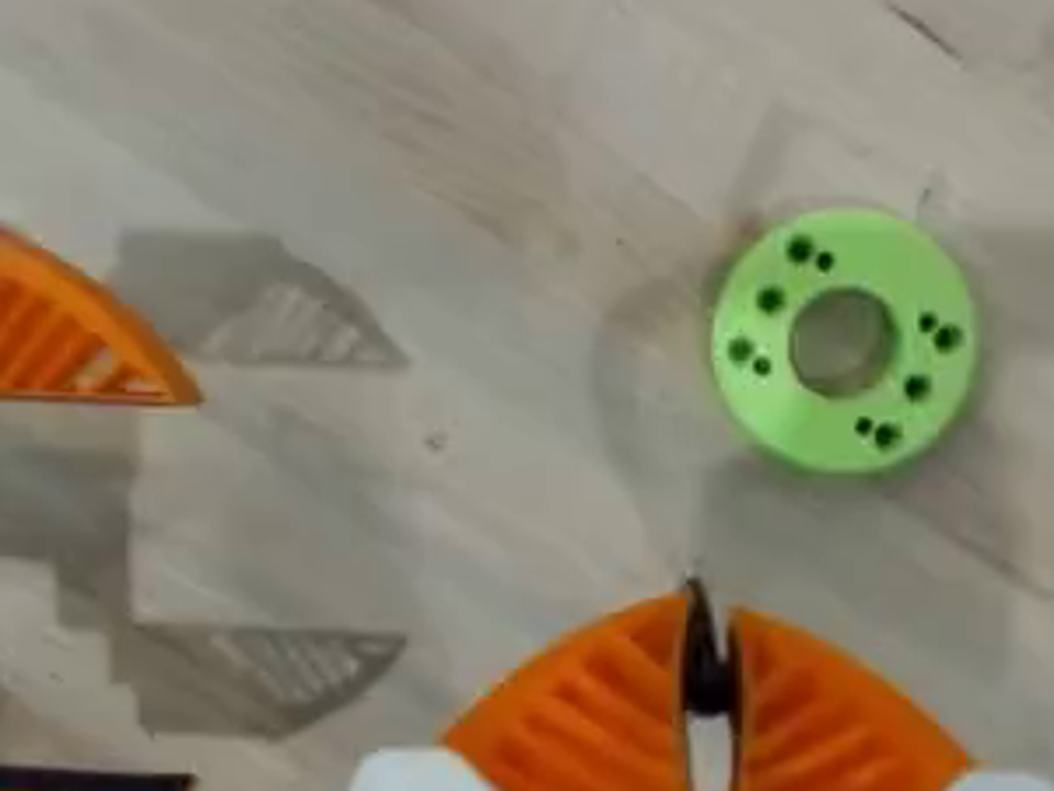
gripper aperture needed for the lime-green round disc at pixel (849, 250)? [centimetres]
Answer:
8.9 cm.
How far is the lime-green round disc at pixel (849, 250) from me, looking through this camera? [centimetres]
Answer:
42.6 cm.
